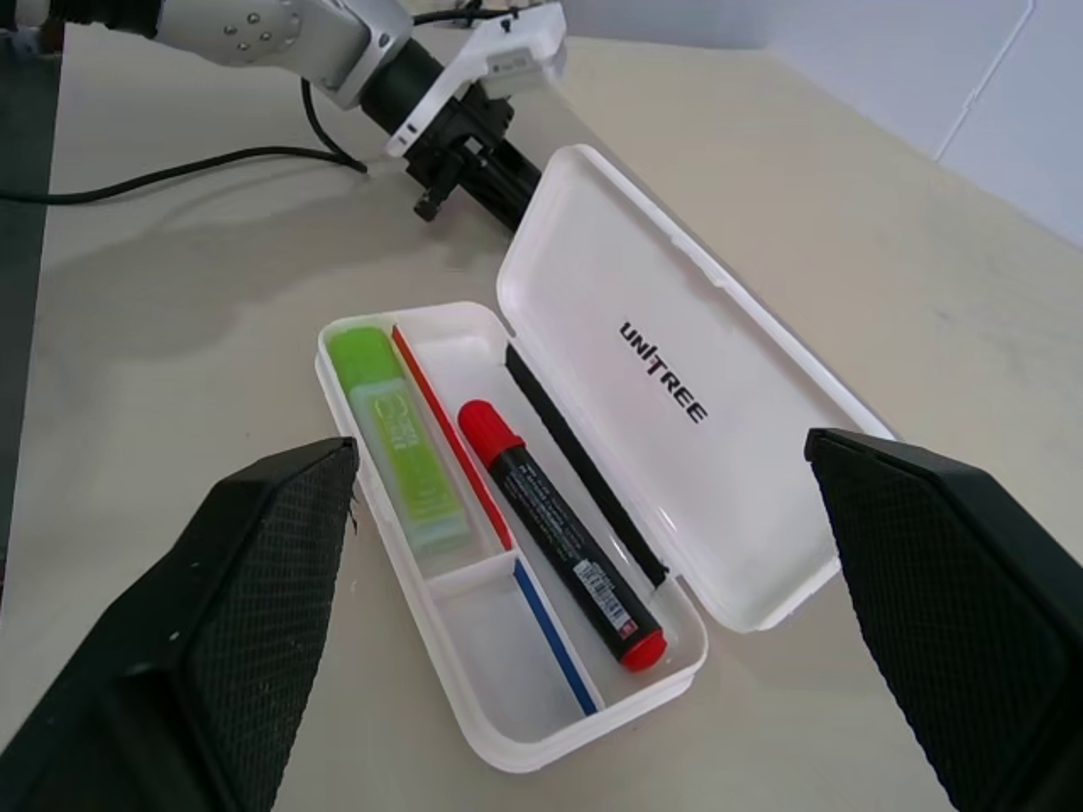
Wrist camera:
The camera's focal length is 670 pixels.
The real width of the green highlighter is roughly 1 inch.
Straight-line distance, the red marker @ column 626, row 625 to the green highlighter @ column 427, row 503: 3 inches.
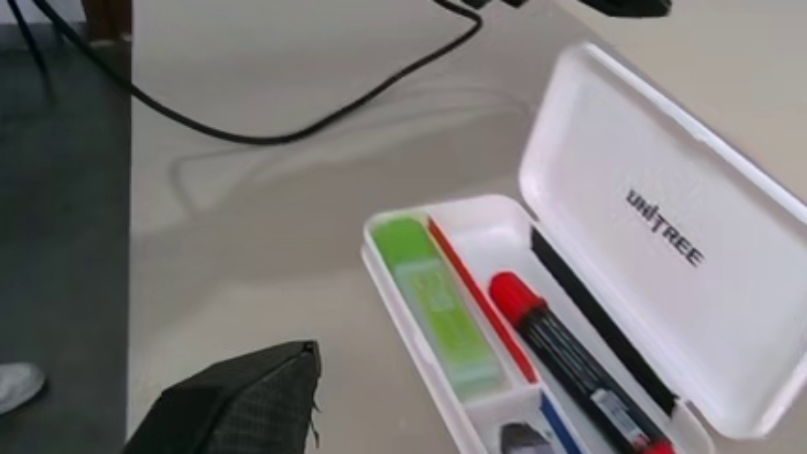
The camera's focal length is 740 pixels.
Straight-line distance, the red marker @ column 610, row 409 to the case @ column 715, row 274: 3 inches.
